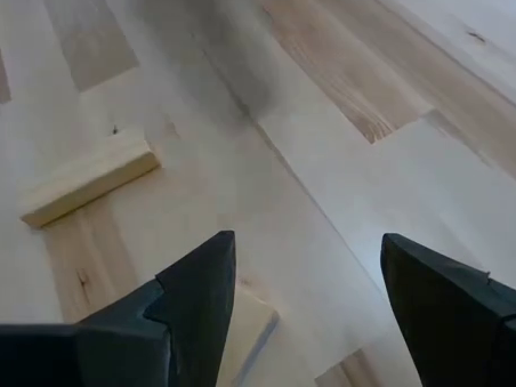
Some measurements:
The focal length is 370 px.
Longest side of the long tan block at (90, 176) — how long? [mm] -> 73 mm
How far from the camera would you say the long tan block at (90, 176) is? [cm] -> 19.5 cm
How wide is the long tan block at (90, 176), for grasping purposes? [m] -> 0.023 m
